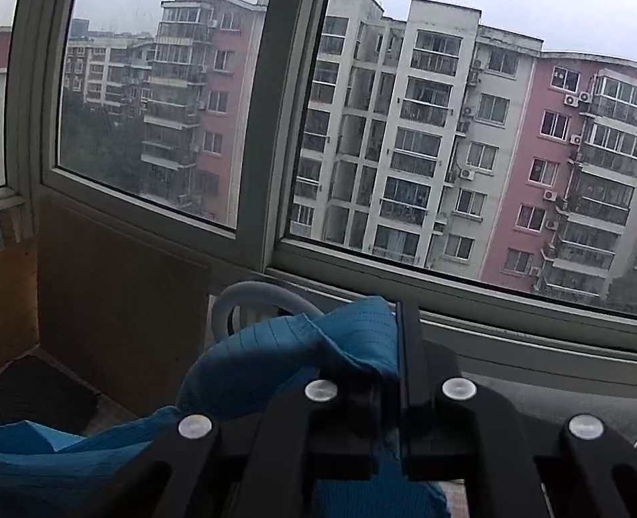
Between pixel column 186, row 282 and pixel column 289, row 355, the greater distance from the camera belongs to pixel column 186, row 282.
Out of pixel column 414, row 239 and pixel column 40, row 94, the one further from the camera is pixel column 40, row 94.
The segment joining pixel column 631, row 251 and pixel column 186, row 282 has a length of 0.797 meters.
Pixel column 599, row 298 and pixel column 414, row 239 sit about 0.356 meters from each other.
